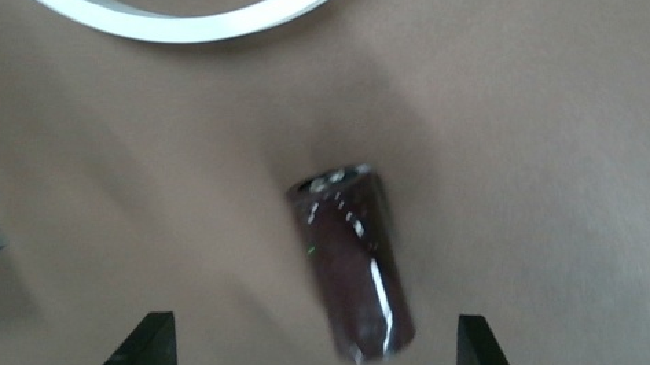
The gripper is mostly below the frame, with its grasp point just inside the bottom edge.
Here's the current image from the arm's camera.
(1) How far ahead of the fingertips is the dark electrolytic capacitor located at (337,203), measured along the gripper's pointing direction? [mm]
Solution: 10 millimetres ahead.
